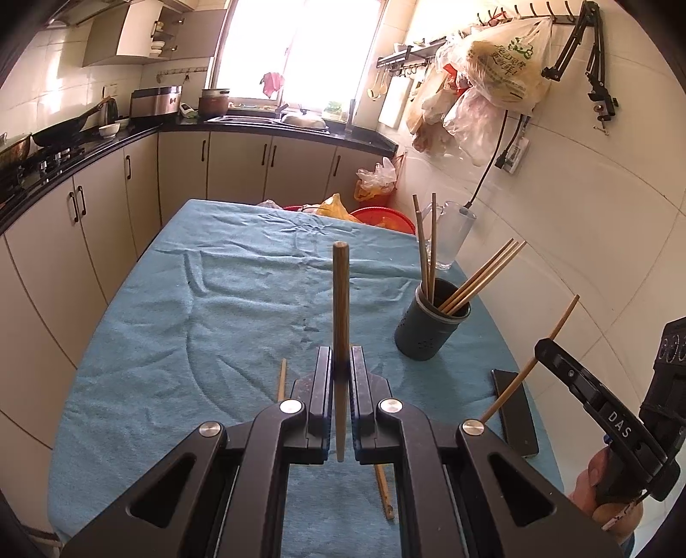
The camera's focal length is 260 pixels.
How far does the camera sit from the black phone at pixel 514,407?
a. 0.320m
b. 0.066m
c. 0.146m
d. 0.701m
Answer:
a
How far does the camera sit from the wooden chopstick at pixel 339,297?
a. 0.104m
b. 0.048m
c. 0.486m
d. 0.225m
Answer:
a
How far does the camera sit from the blue cloth at pixel 214,300?
a. 0.204m
b. 0.349m
Answer:
b
How far does the camera sit from the dark utensil cup at pixel 431,329?
a. 0.328m
b. 0.150m
Answer:
a
How far does the camera sit from the point at 380,169?
a. 1.219m
b. 1.920m
Answer:
a
